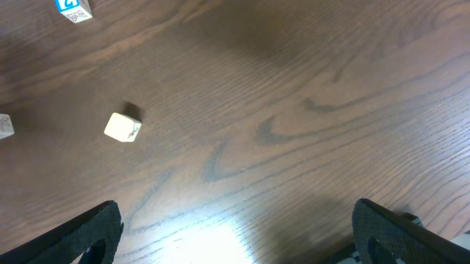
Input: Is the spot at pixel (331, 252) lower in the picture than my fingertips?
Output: yes
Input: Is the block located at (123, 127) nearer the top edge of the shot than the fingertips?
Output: yes
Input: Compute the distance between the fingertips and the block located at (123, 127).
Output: 25.7 cm
